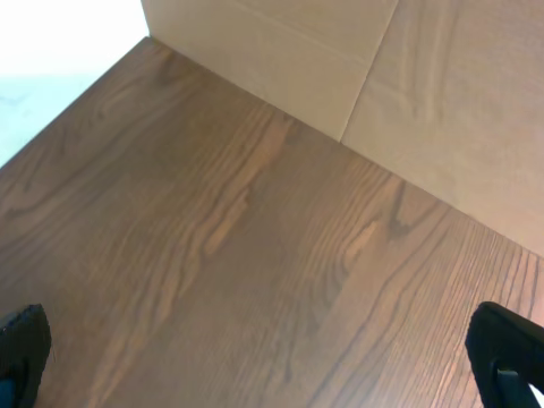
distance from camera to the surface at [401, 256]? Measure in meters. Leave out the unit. 0.546
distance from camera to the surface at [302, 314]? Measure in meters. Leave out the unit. 0.505
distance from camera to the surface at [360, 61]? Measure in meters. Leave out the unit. 0.456
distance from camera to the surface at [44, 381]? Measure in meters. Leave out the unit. 0.453
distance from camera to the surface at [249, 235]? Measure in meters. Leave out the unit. 0.545
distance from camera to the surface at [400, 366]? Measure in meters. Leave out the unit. 0.487
